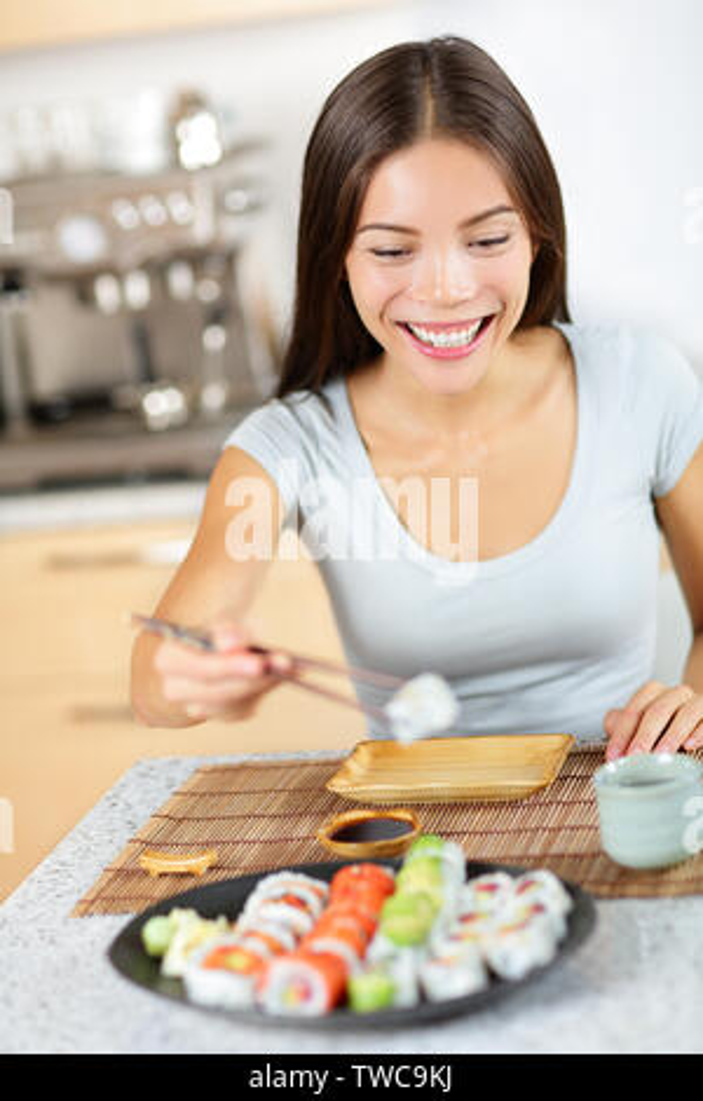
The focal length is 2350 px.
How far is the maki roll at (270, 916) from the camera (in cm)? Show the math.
Edge pixels: (241, 913), (312, 924)
Real size ≈ 3.8 cm
Size in the image = sqrt((312 - 241)^2 + (924 - 913)^2) = 72 px
Distance = focal length * real size / size in the image = 2350 * 3.8 / 72 = 124.0 cm
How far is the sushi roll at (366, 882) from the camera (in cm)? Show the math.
Edge pixels: (330, 882), (394, 885)
Real size ≈ 3.5 cm
Size in the image = sqrt((394 - 330)^2 + (885 - 882)^2) = 64 px
Distance = focal length * real size / size in the image = 2350 * 3.5 / 64 = 128.5 cm
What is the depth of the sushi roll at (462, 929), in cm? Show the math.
Edge pixels: (432, 935), (485, 938)
Real size ≈ 2.8 cm
Size in the image = sqrt((485 - 432)^2 + (938 - 935)^2) = 53 px
Distance = focal length * real size / size in the image = 2350 * 2.8 / 53 = 124.2 cm
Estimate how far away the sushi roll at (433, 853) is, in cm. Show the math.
Edge pixels: (406, 852), (466, 867)
Real size ≈ 3.4 cm
Size in the image = sqrt((466 - 406)^2 + (867 - 852)^2) = 62 px
Distance = focal length * real size / size in the image = 2350 * 3.4 / 62 = 128.9 cm
